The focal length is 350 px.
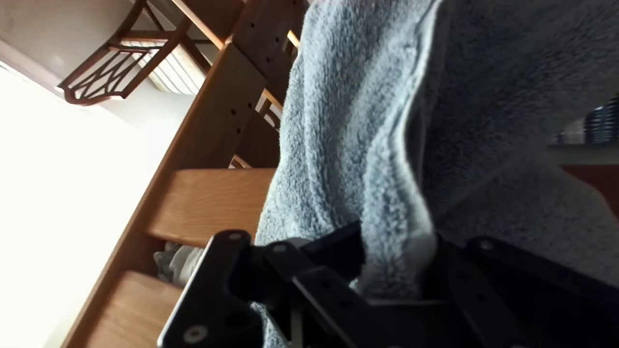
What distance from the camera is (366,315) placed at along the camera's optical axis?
0.081 metres

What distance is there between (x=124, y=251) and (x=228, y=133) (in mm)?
364

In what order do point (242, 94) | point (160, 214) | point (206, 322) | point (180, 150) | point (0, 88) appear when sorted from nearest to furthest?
1. point (206, 322)
2. point (160, 214)
3. point (180, 150)
4. point (242, 94)
5. point (0, 88)

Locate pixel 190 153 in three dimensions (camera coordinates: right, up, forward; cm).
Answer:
(-25.8, 4.9, 75.7)

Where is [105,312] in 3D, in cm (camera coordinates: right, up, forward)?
(-31.1, -20.7, 53.6)

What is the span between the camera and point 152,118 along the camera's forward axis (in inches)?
97.00

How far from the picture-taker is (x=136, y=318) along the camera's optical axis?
1.630 ft

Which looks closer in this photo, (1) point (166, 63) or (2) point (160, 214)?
(2) point (160, 214)

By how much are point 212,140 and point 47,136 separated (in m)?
1.552

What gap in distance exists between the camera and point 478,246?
118mm

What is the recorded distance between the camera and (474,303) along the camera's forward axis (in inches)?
3.39

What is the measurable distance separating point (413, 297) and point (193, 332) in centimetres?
6.6

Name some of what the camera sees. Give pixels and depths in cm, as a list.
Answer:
- towel [394,193]: 11.6 cm

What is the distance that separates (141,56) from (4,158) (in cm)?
88.3

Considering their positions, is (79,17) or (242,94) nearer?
(242,94)

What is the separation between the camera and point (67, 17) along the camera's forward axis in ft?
6.599

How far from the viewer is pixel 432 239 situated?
0.362 feet

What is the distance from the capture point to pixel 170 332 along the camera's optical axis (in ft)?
0.271
